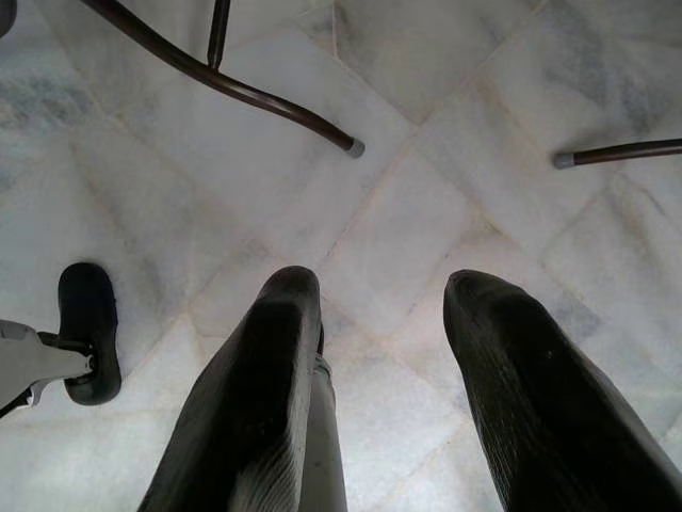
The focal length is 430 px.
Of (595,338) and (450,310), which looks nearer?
(450,310)

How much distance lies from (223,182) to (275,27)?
0.263m

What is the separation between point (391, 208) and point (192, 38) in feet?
1.324

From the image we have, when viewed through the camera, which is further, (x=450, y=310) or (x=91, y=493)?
(x=91, y=493)

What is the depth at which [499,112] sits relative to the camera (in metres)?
0.690

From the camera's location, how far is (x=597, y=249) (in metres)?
0.682

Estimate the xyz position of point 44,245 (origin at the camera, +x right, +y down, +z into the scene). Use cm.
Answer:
(-43.2, -1.3, 62.6)

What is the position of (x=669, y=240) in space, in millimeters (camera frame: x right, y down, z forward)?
(533, -23, 691)

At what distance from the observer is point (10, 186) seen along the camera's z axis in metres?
0.628

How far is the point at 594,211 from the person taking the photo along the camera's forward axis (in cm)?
68.6

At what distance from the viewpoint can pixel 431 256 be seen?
2.172ft

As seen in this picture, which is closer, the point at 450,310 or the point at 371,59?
the point at 450,310

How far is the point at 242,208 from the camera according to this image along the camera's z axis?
648 millimetres

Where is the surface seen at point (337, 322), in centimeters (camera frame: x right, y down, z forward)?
(-0.4, 10.2, 64.6)

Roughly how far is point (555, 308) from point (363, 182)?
1.175ft

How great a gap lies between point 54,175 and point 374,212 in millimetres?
478

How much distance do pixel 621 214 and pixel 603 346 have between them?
8.34 inches

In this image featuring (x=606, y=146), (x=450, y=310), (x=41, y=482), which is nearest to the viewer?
(x=450, y=310)

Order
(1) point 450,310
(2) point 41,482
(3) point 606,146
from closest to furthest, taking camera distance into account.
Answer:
(1) point 450,310
(2) point 41,482
(3) point 606,146

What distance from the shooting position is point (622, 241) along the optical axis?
2.249 ft

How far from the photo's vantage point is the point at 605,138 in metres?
0.700

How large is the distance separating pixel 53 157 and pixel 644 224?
92.2cm

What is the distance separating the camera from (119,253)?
0.632m
